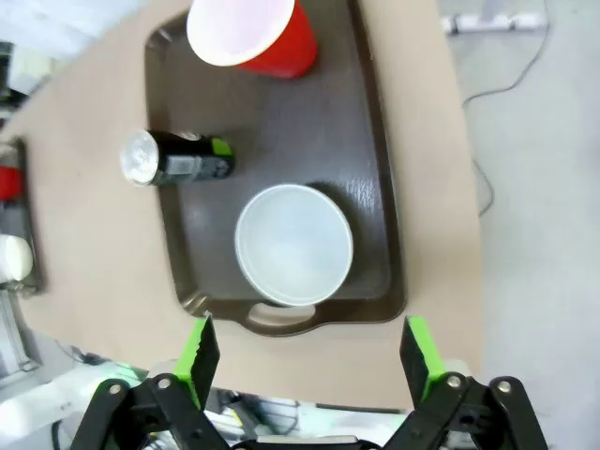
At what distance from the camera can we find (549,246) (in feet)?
3.068

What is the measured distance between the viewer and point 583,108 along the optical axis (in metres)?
0.820

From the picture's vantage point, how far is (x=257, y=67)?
0.861 ft

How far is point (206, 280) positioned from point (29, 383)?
3155mm

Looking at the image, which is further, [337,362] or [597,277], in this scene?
[597,277]

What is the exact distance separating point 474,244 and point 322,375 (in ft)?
0.757

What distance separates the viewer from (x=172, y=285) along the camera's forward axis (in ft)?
1.497

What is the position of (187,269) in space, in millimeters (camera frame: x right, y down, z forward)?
(-152, 49, 425)

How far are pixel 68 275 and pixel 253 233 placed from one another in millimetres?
511

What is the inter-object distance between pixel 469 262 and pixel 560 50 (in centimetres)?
111.5

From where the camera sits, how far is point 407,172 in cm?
31.1

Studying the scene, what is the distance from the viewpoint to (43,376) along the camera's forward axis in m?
2.204

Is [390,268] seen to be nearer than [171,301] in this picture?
Yes

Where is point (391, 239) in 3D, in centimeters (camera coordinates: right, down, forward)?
(8.2, 0.7, 31.6)

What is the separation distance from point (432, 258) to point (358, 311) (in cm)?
9.2

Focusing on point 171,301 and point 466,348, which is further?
point 171,301

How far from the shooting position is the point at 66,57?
0.602m

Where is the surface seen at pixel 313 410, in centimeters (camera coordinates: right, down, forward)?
(1.6, 32.4, 56.2)

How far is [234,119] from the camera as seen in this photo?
0.368 metres

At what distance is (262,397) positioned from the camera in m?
0.616

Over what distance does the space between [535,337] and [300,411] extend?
3.087 feet

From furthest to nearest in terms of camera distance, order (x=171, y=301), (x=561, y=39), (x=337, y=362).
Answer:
(x=561, y=39) > (x=171, y=301) > (x=337, y=362)

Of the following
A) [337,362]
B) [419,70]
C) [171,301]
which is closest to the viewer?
[419,70]
